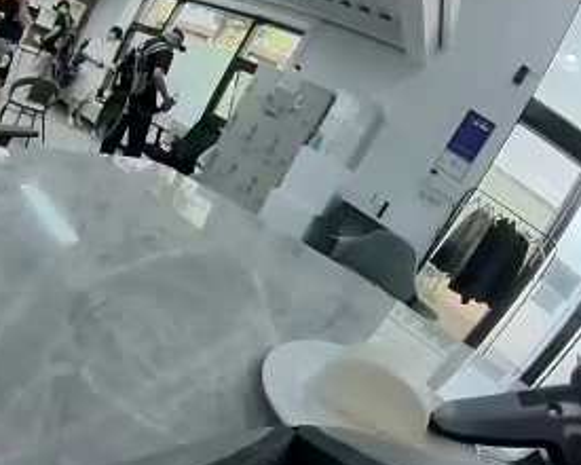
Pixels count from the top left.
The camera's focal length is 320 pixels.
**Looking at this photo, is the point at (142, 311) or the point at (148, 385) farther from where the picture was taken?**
point at (142, 311)

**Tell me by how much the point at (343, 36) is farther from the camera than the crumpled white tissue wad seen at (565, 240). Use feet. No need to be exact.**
not found

